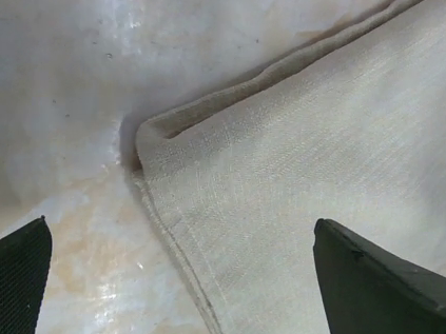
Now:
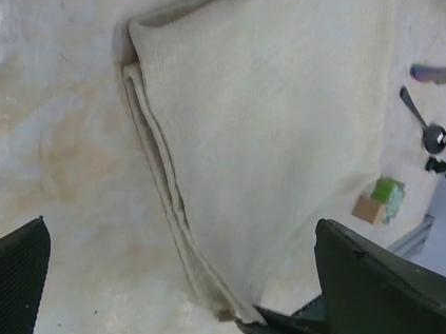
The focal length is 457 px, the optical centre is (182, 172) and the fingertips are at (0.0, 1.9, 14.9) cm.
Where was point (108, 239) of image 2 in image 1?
[128, 324]
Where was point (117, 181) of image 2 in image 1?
[138, 269]
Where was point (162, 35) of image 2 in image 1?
[174, 147]
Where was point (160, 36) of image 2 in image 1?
[171, 148]
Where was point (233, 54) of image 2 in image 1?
[283, 149]
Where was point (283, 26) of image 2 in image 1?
[362, 106]
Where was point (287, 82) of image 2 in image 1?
[370, 163]
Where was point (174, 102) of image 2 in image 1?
[195, 209]
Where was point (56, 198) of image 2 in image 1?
[60, 291]
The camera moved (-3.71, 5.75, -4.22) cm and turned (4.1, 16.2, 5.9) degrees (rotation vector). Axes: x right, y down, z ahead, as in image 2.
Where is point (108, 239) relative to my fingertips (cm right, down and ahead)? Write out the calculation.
Match in image 1: (128, 324)
Lens distortion: small
Without the rotation = (128, 324) rotated by (-4.1, -16.2, -5.9) degrees = (5, 387)
Parallax in y = 387 - 239 = 148 px
Pixels from centre = 387 - 172 = 215 px
Depth = (focal length * move down - pixels from centre * move ahead) / parallax = (457 * 5.75 - 215 * (-4.22)) / 148 = (2627.75 - (-907.3)) / 148 = 3535.05 / 148 = 23.9 cm
Right of the camera = (x - centre x) * depth / focal length = (108 - 182) * 23.9 / 457 = -3.9 cm
Down from the camera = (y - centre y) * depth / focal length = (239 - 172) * 23.9 / 457 = 3.5 cm
Offset = (right, down, depth) - fingertips = (-3.9, 3.5, 23.9) - (0.0, 1.9, 14.9) = (-3.9, 1.6, 9.0) cm
Between the fingers? no
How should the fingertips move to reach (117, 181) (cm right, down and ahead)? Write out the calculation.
Match in image 1: (138, 269)
Lens distortion: small
Without the rotation = (138, 269) rotated by (-4.1, -16.2, -5.9) degrees = (11, 323)
Parallax in y = 323 - 181 = 142 px
Pixels from centre = 323 - 172 = 151 px
Depth = (focal length * move down - pixels from centre * move ahead) / parallax = (457 * 5.75 - 151 * (-4.22)) / 142 = (2627.75 - (-637.22)) / 142 = 3264.97 / 142 = 23.0 cm
Right of the camera = (x - centre x) * depth / focal length = (117 - 182) * 23.0 / 457 = -3.3 cm
Down from the camera = (y - centre y) * depth / focal length = (181 - 172) * 23.0 / 457 = 0.5 cm
Offset = (right, down, depth) - fingertips = (-3.3, 0.5, 23.0) - (0.0, 1.9, 14.9) = (-3.3, -1.4, 8.1) cm
Between the fingers? no
